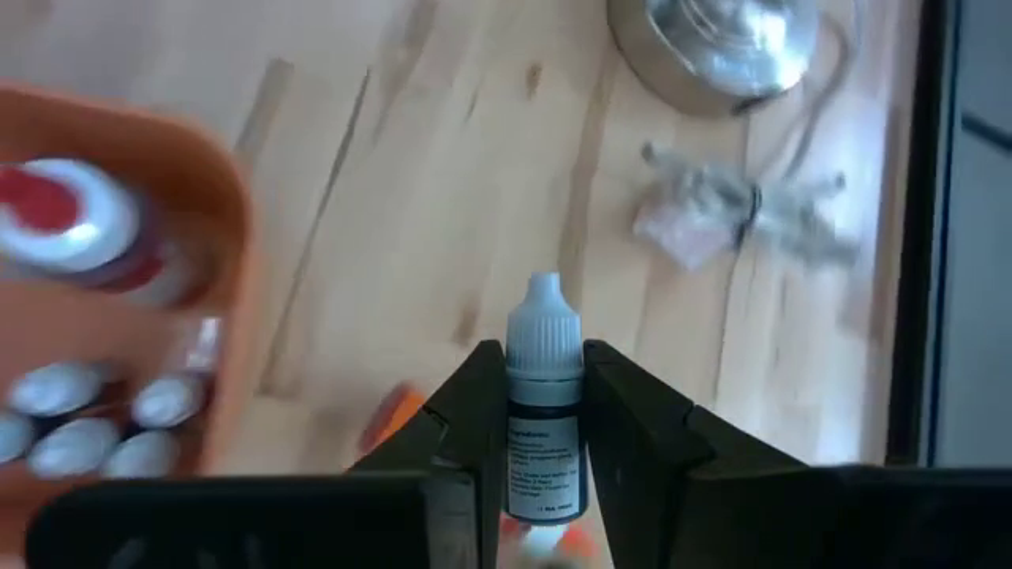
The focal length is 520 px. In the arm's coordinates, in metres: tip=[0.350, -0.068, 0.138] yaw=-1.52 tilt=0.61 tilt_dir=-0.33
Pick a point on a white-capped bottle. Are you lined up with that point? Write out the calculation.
White-capped bottle: pixel (541, 414)
Where the gripper would land if lowered vertically: (553, 370)
Error right in the image ≈ -0.007 m
Error up in the image ≈ -0.009 m
Image right, in the arm's axes = (cos(yaw), sin(yaw)) = (cos(-1.52), sin(-1.52)) = (0.051, -0.999)
Image up, in the arm's axes = (-sin(yaw), cos(yaw)) = (0.999, 0.051)
Move = error right × image right + error up × image up = -0.007 × (0.051, -0.999) + (-0.009) × (0.999, 0.051) = (-0.009, 0.007) m
New position = tip + move = (0.350, -0.068) + (-0.009, 0.007) = (0.341, -0.061) m
Length of the move = √((-0.009)² + 0.007²) = 0.011 m
Lined up (within 0.02 m)? 0.011 < 0.02, so yes
